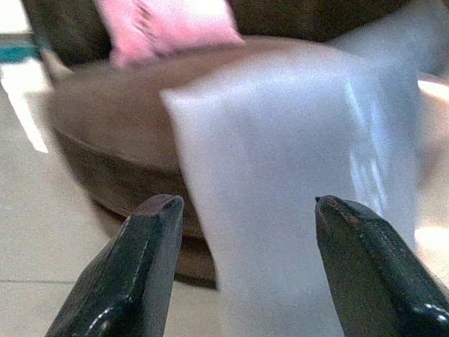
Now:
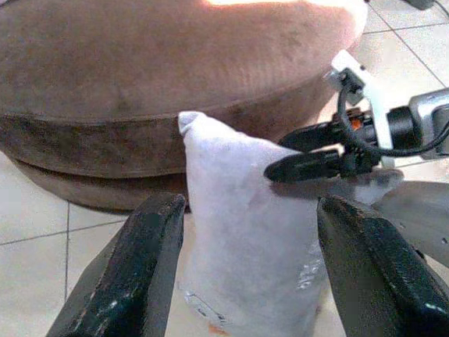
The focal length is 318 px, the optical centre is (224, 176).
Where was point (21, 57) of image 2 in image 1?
[125, 106]
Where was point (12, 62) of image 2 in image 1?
[116, 109]
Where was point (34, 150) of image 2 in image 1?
[112, 191]
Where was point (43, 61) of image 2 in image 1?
[141, 111]
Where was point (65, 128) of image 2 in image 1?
[143, 171]
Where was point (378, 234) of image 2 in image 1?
on the gripper
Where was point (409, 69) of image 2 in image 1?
out of view
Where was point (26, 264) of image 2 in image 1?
hidden
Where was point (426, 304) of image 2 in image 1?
on the gripper
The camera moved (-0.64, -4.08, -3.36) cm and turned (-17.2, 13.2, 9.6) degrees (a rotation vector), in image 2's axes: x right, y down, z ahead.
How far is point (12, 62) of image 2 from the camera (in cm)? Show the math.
In image 1: (116, 109)
Lens distortion: small
Corrected for the turn = (116, 109) rotated by (17.2, -13.2, -9.6) degrees = (-16, 15)
Shift in y = 15 - 62 = -47 px
Pixels from centre = 15 - 176 = -161 px
Depth = (focal length * move down - pixels from centre * move ahead) / shift = (318 * (-4.08) - (-161) * (-3.36)) / (-47) = (-1297.44 - 540.96) / (-47) = -1838.4 / (-47) = 39.1 cm
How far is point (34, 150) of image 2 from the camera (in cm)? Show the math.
In image 1: (112, 191)
Lens distortion: small
Corrected for the turn = (112, 191) rotated by (17.2, -13.2, -9.6) degrees = (13, 118)
Shift in y = 118 - 150 = -32 px
Pixels from centre = 118 - 176 = -58 px
Depth = (focal length * move down - pixels from centre * move ahead) / shift = (318 * (-4.08) - (-58) * (-3.36)) / (-32) = (-1297.44 - 194.88) / (-32) = -1492.32 / (-32) = 46.6 cm
